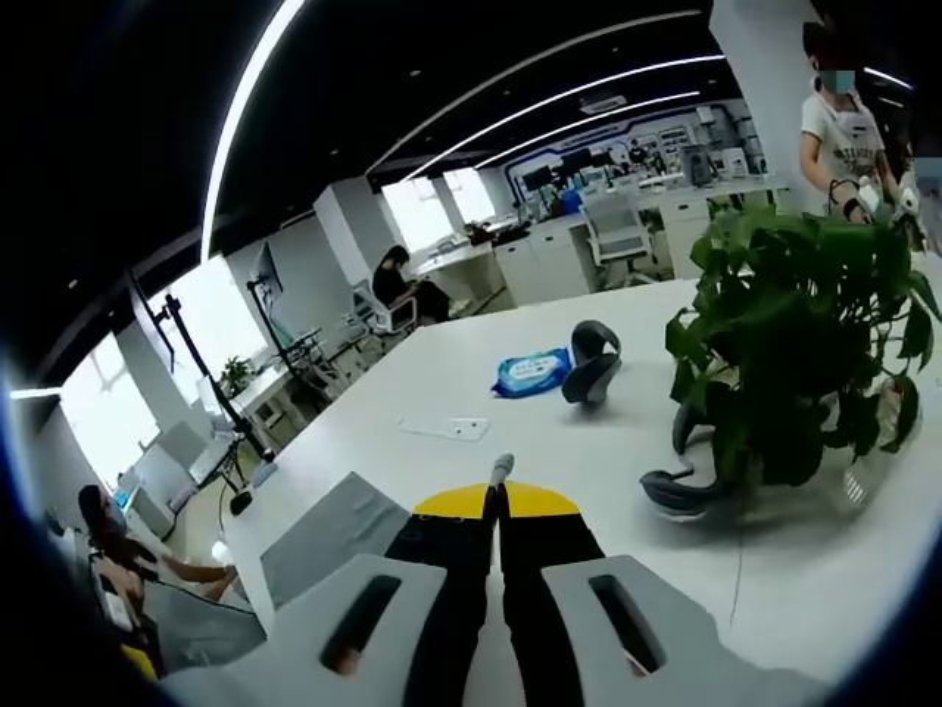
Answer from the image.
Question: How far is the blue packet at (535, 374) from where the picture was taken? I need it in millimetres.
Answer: 655 millimetres or so.

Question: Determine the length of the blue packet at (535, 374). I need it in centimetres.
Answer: Probably 17 centimetres.

